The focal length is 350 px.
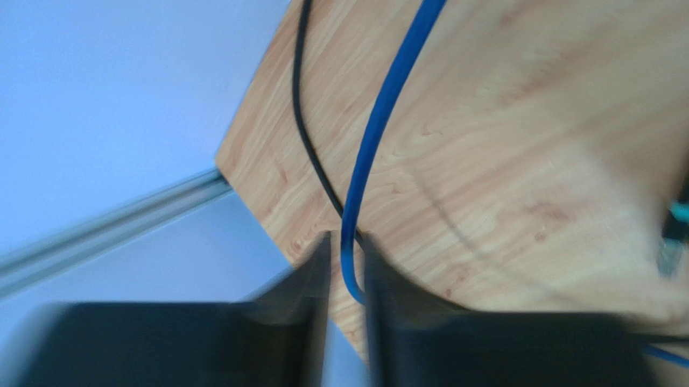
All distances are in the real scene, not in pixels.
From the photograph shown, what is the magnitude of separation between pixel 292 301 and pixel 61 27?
0.26m

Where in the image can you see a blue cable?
(381,121)

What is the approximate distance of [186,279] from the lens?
422 millimetres

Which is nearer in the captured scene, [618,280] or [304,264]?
[304,264]

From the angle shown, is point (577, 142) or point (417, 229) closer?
point (577, 142)

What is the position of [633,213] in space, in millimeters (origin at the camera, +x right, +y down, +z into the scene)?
(159, 9, 193)

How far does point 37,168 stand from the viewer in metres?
0.30

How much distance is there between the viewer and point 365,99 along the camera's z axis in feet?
0.88

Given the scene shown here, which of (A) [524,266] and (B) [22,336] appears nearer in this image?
(A) [524,266]

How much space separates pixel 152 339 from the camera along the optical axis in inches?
1.22

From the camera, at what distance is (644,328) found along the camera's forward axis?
215mm

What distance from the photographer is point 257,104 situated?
0.34m

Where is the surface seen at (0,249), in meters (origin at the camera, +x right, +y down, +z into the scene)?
(-0.344, 0.052, 0.341)

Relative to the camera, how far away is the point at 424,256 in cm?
29.6

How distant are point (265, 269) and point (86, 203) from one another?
214mm

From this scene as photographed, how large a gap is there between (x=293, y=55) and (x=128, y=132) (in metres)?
0.17

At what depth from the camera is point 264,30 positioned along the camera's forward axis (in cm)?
30.0

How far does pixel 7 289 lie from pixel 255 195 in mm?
258
